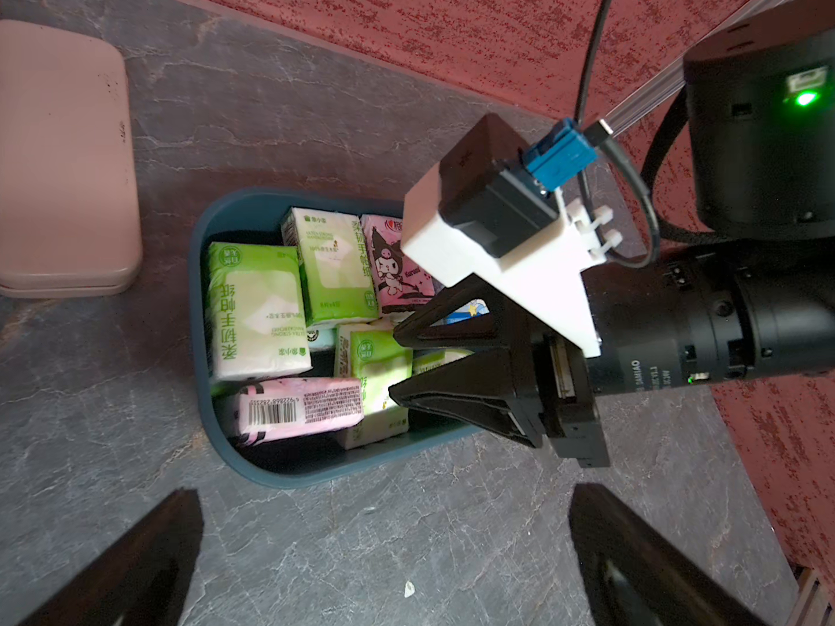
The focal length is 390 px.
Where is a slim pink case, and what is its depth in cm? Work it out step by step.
Location: (59, 164)
Edge pixels: (59, 297), (65, 30)
Size in pixels = √((65 − 59)² + (297 − 30)²) = 267 px
True size ≈ 16.4 cm
Distance = focal length × true size ÷ size in pixels = 390 × 16.4 ÷ 267 = 24.0 cm
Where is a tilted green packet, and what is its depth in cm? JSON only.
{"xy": [377, 362], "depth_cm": 25.3}
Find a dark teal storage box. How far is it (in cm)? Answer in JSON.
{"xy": [199, 300], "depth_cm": 20.0}
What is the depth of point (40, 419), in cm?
20.0
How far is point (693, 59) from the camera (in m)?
0.132
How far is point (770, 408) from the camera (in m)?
0.597
